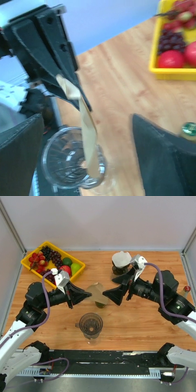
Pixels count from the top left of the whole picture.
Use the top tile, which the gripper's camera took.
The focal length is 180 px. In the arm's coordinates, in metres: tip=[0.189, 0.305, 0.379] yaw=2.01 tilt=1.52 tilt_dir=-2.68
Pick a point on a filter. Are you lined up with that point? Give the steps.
Filter: at (87, 135)
Where the gripper would land, going straight down: (131, 188)
Offset right in the picture ≈ 0.004 m
Offset up in the picture ≈ -0.013 m, after correcting for the viewing angle (in raw pixels, the point is above the landing spot)
Picture right, in the arm's axes = (cos(yaw), sin(yaw)) = (cos(2.01), sin(2.01)) = (-0.425, 0.905)
Picture up, in the arm's axes = (-sin(yaw), cos(yaw)) = (-0.905, -0.425)
Move = offset right × picture right + offset up × picture up = 0.004 × (-0.425, 0.905) + (-0.013) × (-0.905, -0.425) = (0.010, 0.009) m
Goal = tip + move = (0.189, 0.305) + (0.010, 0.009) = (0.199, 0.314) m
Distance to move = √(0.010² + 0.009²) = 0.013 m
Lined up (within 0.02 m)? 0.013 < 0.02, so yes
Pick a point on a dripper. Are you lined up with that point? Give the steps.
Dripper: at (71, 163)
Where the gripper would land, going straight down: (131, 188)
Offset right in the picture ≈ -0.090 m
Offset up in the picture ≈ 0.022 m
Picture right, in the arm's axes = (cos(yaw), sin(yaw)) = (cos(2.01), sin(2.01)) = (-0.425, 0.905)
Picture up, in the arm's axes = (-sin(yaw), cos(yaw)) = (-0.905, -0.425)
Move = offset right × picture right + offset up × picture up = -0.090 × (-0.425, 0.905) + 0.022 × (-0.905, -0.425) = (0.018, -0.091) m
Goal = tip + move = (0.189, 0.305) + (0.018, -0.091) = (0.207, 0.214) m
Distance to move = √(0.018² + (-0.091)²) = 0.093 m
Lined up (within 0.02 m)? 0.093 ≥ 0.02, so no
